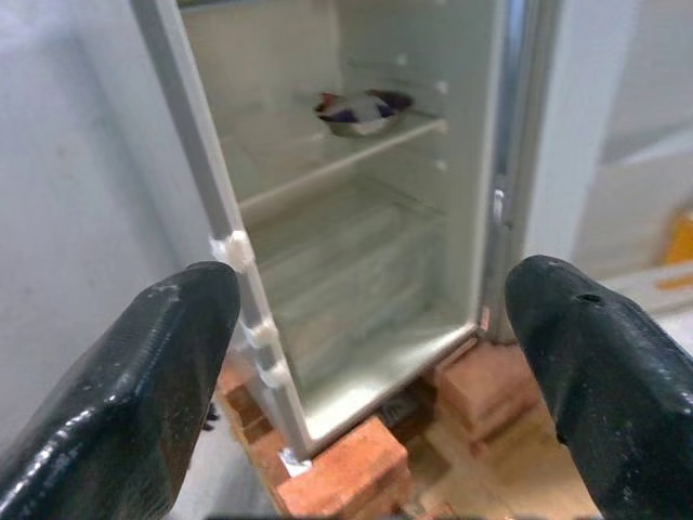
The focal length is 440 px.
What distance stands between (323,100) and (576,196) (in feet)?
1.352

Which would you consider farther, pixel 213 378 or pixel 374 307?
pixel 374 307

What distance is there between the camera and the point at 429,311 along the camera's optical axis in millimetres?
919

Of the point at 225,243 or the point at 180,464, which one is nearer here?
the point at 180,464

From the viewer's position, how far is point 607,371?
0.222ft

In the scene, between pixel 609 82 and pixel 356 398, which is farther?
pixel 356 398

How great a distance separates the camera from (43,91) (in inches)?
26.11

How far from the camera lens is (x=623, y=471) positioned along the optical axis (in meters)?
0.065

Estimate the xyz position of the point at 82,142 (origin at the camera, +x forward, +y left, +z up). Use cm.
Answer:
(72.1, 43.1, 19.1)

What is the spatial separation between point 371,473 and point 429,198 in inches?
18.91

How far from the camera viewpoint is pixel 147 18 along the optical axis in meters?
0.347

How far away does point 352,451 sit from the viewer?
736 millimetres

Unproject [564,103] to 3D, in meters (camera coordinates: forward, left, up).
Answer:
(0.577, -0.284, 0.205)

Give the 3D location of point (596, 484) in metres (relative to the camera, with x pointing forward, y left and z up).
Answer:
(0.071, -0.040, -0.036)

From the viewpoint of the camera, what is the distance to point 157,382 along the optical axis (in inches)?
2.50

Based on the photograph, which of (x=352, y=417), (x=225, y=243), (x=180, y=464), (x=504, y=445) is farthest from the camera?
(x=504, y=445)

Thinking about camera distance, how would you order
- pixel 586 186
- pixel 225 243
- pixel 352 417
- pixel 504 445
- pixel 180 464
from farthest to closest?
pixel 504 445 → pixel 352 417 → pixel 586 186 → pixel 225 243 → pixel 180 464

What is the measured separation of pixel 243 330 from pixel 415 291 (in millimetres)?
424

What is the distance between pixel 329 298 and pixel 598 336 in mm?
661

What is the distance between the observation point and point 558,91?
0.578 m

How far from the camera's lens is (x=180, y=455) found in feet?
0.240

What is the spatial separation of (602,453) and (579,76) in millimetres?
595

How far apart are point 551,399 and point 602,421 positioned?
15mm
